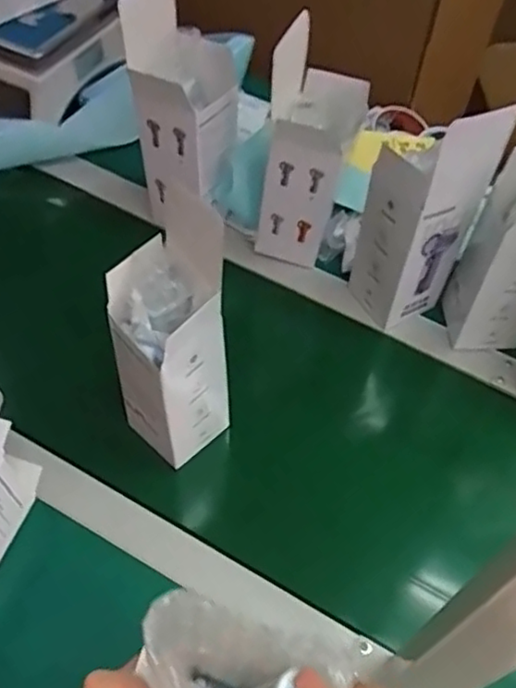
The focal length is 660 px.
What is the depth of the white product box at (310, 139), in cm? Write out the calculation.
Endpoints: (307, 11), (283, 262)
Real span: about 25.4 cm
Span in pixels = sqrt((307 - 283)^2 + (262 - 11)^2) = 252 px
Distance from the camera = focal length * real span / span in pixels = 660 * 25.4 / 252 = 66.5 cm
